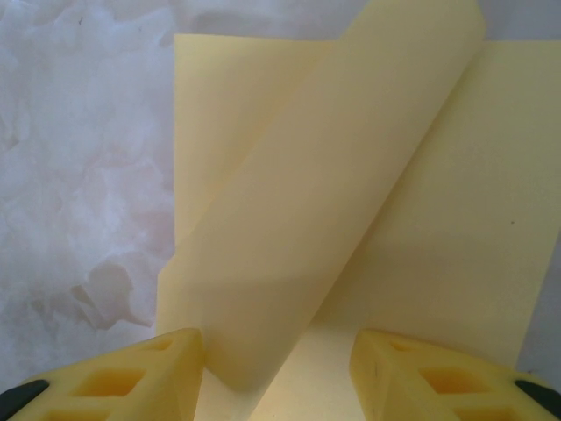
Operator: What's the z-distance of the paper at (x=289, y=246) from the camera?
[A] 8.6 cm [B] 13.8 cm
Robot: [A] 8.6 cm
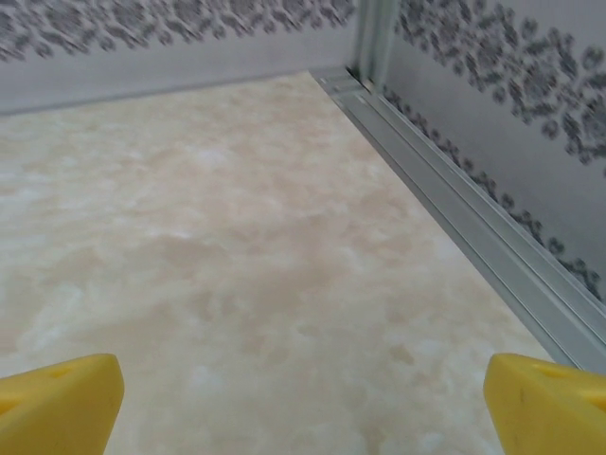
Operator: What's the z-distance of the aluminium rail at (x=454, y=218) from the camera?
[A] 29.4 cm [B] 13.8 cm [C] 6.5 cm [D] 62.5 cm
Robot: [A] 29.4 cm
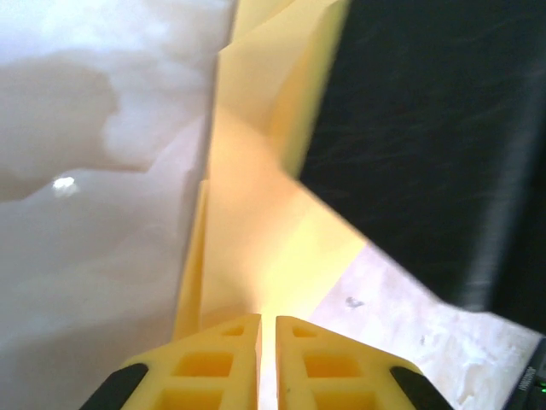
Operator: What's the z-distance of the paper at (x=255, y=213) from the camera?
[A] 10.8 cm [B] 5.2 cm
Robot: [A] 10.8 cm
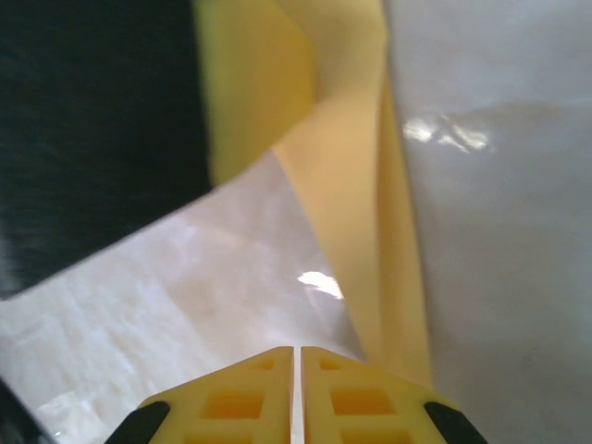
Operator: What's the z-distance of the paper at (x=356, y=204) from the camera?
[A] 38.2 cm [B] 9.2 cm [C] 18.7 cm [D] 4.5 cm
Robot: [B] 9.2 cm
